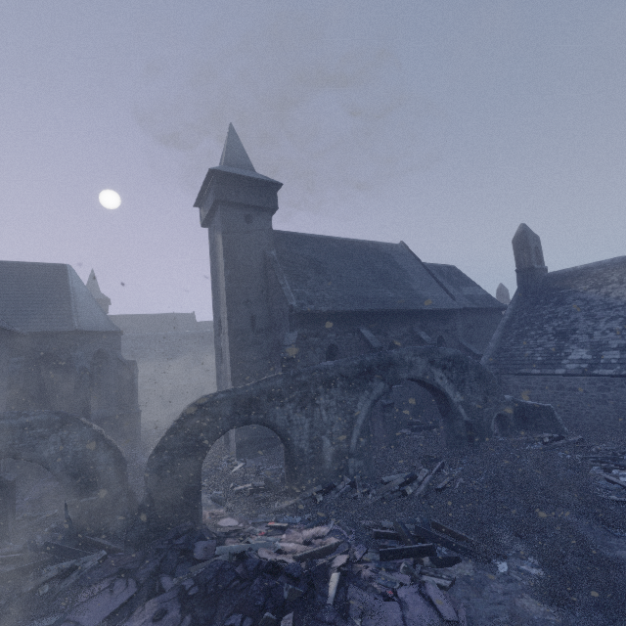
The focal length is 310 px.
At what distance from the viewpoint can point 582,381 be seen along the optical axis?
15.6 metres

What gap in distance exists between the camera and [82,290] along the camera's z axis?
20.3 metres

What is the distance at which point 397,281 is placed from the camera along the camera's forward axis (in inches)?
853

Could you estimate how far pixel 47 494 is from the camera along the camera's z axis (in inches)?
476

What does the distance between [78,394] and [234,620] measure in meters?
16.0

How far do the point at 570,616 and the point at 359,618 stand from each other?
3.70m

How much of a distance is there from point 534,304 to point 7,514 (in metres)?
27.5

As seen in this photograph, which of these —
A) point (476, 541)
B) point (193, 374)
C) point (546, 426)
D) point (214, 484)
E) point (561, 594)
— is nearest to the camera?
point (561, 594)

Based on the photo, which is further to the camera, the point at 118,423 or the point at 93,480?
the point at 118,423

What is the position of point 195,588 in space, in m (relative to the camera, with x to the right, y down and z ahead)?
(-2.43, 5.68, 6.46)

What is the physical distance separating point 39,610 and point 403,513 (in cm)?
877

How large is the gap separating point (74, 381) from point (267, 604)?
667 inches

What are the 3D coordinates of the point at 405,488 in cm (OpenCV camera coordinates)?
(290, 552, 984)

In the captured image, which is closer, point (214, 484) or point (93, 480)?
point (93, 480)

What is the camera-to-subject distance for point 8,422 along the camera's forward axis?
28.4 feet

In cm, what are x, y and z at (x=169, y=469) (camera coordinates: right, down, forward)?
(-413, 450, 902)

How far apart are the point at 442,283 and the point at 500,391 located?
11582 mm

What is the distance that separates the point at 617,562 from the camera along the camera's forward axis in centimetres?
646

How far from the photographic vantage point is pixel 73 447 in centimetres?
906

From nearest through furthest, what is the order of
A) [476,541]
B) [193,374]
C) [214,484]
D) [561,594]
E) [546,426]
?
[561,594] → [476,541] → [214,484] → [546,426] → [193,374]

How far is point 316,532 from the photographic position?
28.0 feet

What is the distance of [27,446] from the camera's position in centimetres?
866

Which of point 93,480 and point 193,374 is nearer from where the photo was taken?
point 93,480
